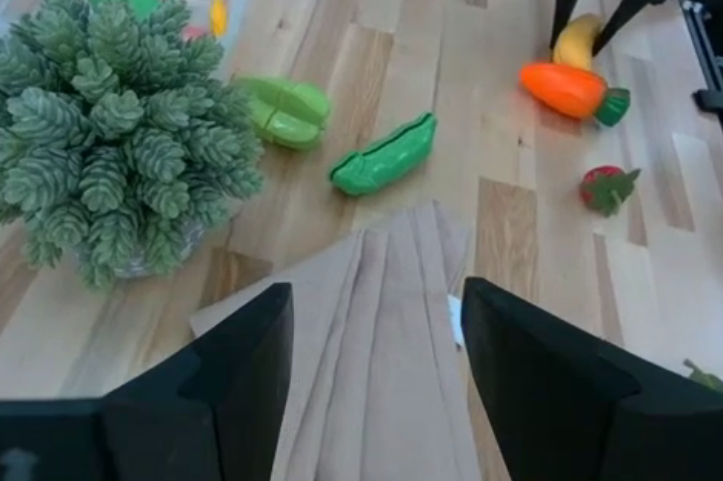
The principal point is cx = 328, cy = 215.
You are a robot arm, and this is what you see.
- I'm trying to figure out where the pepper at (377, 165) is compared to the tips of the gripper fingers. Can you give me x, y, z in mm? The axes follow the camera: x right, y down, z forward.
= (23, -54, 233)
